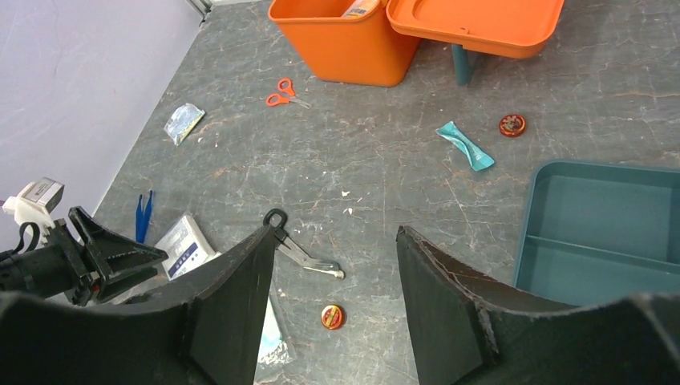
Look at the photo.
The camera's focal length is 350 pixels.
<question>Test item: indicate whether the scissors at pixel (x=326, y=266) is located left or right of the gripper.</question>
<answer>left</answer>
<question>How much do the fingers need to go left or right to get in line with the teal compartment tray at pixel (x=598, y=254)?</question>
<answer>right 0.222 m</answer>
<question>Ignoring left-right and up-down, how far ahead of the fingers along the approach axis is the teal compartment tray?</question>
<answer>around 0.063 m</answer>
